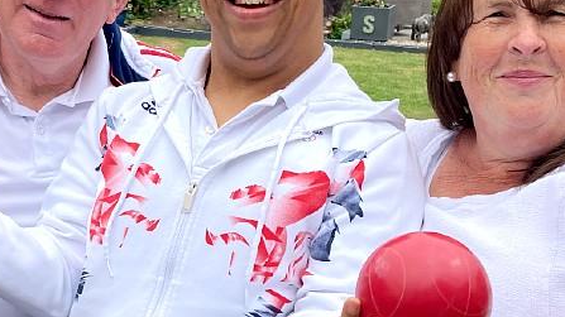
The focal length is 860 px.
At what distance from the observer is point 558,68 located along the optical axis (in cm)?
167

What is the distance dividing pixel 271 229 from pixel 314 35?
0.48m

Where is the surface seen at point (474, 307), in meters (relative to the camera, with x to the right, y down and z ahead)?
(0.26, 0.20, 1.20)

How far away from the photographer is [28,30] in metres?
2.06

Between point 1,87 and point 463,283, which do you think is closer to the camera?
point 463,283

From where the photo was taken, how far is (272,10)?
1836mm

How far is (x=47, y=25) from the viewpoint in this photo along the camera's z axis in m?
2.06

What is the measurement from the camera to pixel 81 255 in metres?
1.90

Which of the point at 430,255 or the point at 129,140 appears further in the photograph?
the point at 129,140

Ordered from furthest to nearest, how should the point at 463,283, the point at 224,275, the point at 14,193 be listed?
the point at 14,193, the point at 224,275, the point at 463,283

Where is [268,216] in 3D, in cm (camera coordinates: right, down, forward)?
(-3, 11, 168)

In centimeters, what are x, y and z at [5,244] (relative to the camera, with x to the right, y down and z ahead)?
(-58, 18, 176)

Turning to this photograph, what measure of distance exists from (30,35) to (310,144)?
78 cm

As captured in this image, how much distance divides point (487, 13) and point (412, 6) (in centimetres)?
1338

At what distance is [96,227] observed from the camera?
1803 mm

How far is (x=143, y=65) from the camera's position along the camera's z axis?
7.66 feet

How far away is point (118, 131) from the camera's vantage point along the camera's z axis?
6.23 feet

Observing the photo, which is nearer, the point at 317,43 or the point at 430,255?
the point at 430,255

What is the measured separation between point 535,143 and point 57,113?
113cm

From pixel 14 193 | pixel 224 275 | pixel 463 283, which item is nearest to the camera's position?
pixel 463 283

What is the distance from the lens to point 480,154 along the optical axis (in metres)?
1.83

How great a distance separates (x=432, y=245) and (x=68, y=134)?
1.17 meters

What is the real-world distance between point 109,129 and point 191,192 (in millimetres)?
316
